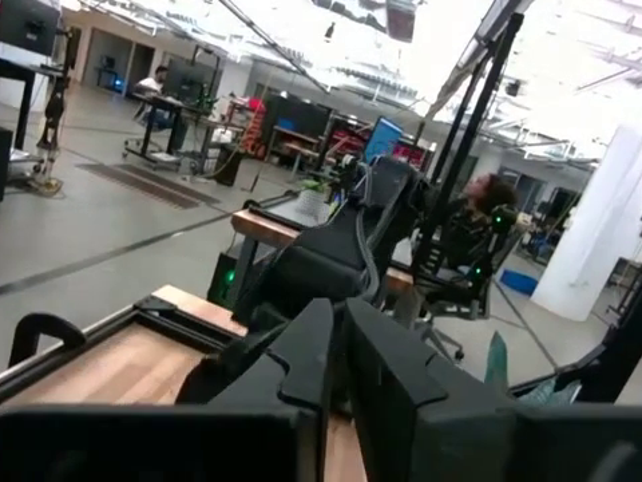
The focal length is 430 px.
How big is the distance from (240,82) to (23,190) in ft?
9.50

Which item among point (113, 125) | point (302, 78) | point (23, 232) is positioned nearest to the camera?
point (23, 232)

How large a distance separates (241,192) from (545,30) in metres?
3.81

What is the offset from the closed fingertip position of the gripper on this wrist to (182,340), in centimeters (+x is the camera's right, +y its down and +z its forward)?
(-24.5, 15.2, 62.7)

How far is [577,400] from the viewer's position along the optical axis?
616 mm

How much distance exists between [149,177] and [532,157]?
4.52 metres

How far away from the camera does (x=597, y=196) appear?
14.607 ft

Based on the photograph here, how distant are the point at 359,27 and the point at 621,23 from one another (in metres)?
2.50

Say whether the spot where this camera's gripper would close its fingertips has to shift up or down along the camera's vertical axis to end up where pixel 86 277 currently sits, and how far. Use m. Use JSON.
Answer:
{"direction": "down", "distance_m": 0.202}

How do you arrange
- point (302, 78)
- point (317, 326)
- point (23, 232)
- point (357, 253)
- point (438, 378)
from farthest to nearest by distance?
point (302, 78)
point (23, 232)
point (357, 253)
point (317, 326)
point (438, 378)

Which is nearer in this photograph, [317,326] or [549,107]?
[317,326]

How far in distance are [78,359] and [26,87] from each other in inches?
154.64

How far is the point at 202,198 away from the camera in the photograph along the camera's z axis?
5.09 m

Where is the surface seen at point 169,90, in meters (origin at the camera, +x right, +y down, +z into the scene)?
(-1.876, -1.857, 5.273)

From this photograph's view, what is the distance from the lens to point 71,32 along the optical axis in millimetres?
3738

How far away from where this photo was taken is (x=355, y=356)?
91mm

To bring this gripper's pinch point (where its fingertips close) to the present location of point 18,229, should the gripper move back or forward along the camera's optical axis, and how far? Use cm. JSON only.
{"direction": "forward", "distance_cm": 271.3}

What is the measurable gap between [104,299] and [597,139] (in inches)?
198.93

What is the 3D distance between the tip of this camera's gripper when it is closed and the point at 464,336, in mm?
3710

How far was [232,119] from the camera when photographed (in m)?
5.38

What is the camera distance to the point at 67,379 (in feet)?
1.84

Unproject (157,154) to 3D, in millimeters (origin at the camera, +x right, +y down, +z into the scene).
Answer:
(-2152, -1131, 5602)

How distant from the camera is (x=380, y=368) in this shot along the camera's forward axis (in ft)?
0.24

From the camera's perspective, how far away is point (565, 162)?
495.9 centimetres

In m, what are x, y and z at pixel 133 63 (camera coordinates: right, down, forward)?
(-2.478, -2.336, 5.601)

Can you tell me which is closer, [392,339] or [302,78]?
[392,339]
